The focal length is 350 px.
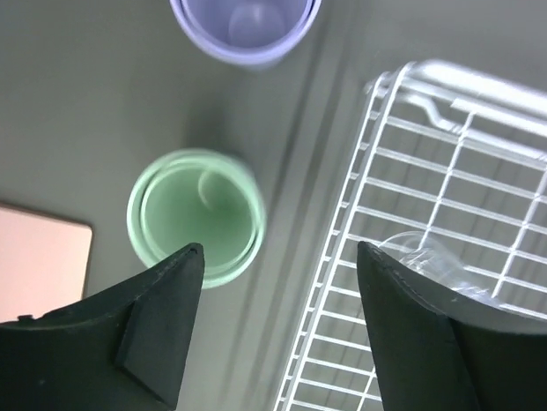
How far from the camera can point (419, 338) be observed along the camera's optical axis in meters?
0.08

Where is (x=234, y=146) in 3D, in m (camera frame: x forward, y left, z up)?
(0.334, 0.038, 0.057)

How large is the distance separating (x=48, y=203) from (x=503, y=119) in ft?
1.49

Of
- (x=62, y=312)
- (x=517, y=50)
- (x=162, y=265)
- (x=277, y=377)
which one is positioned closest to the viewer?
(x=62, y=312)

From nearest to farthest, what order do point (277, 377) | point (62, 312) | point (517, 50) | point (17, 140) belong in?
point (62, 312)
point (517, 50)
point (17, 140)
point (277, 377)

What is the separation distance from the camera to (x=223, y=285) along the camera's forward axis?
0.37 metres

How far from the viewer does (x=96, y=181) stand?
34.3 cm

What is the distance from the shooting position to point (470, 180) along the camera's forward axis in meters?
0.34

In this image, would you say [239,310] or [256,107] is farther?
[239,310]

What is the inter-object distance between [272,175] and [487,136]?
0.694ft

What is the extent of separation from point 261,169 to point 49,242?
8.98 inches

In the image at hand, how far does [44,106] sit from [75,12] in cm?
9.0

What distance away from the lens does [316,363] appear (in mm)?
389

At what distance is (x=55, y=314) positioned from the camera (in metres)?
0.08

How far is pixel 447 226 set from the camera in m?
0.35

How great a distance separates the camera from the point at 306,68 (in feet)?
1.04

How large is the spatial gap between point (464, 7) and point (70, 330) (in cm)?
37.6

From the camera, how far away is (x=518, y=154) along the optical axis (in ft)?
1.09

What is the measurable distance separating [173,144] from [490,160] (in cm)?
31.0

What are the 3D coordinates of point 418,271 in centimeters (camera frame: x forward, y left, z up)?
(36.1, -15.4, -6.9)

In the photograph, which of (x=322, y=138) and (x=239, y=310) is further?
(x=239, y=310)

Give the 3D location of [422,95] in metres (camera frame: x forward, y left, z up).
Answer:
(0.308, -0.135, 0.099)

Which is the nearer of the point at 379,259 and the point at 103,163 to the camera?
the point at 379,259
